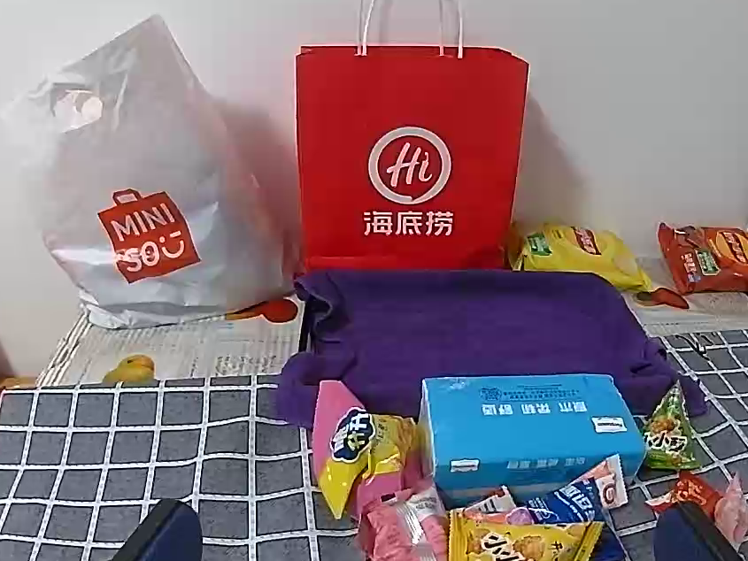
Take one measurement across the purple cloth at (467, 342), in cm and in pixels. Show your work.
True size ≈ 33.2 cm
Endpoints: (309, 349), (647, 335)
Apparent size = √((647 − 309)² + (349 − 335)²) = 338 px
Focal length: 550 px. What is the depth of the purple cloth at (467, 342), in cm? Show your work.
Depth = focal length × true size ÷ apparent size = 550 × 33.2 ÷ 338 = 54.0 cm
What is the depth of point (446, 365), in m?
0.512
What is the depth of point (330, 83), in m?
0.470
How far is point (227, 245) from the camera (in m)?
0.516
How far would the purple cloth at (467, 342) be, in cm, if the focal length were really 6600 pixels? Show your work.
Depth = focal length × true size ÷ apparent size = 6600 × 33.2 ÷ 338 = 648.3 cm
